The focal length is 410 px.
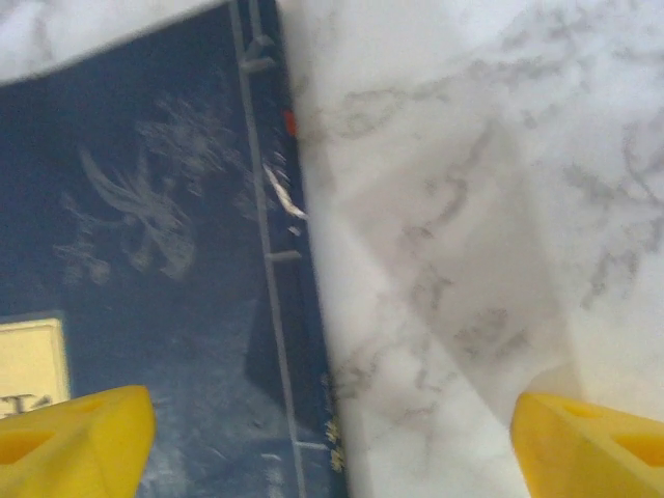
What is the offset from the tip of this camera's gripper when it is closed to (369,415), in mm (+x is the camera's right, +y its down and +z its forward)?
(9, 7, 14)

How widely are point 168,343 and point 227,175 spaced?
5.0cm

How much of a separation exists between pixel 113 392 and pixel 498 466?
8.9 centimetres

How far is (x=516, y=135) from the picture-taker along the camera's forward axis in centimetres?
9.1

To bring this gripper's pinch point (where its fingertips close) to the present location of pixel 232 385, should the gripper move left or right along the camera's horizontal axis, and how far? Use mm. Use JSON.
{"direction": "left", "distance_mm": 27}

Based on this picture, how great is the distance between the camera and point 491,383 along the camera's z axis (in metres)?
0.096

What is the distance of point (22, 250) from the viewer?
0.446 ft

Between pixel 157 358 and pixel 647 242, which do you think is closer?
pixel 647 242

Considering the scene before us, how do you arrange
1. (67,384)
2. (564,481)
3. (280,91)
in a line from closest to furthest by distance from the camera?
(564,481) → (280,91) → (67,384)

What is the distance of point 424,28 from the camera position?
0.319ft

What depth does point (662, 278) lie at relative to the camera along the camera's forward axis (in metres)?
0.082

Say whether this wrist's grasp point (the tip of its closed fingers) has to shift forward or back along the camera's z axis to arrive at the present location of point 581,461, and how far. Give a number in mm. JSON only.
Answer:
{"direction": "back", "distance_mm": 24}

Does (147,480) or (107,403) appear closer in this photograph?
(107,403)

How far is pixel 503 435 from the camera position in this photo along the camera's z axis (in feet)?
0.313

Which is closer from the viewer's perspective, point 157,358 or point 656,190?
point 656,190

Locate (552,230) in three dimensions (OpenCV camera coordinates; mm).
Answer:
(49, -5, 89)

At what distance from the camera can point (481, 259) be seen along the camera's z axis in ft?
0.312

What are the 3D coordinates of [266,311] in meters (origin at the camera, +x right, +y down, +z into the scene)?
(-0.016, 0.015, 0.103)

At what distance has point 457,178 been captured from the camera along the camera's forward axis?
0.316ft

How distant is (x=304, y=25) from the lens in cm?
10.9

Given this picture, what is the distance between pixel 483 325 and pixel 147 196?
98 mm

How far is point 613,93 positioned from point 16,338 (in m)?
0.182

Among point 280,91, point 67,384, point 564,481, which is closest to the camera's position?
point 564,481

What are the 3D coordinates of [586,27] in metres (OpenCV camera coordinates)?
(0.053, -0.047, 0.085)

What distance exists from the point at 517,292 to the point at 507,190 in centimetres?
2.3

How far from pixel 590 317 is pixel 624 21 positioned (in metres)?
0.062

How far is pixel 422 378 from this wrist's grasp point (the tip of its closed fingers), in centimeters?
2.4
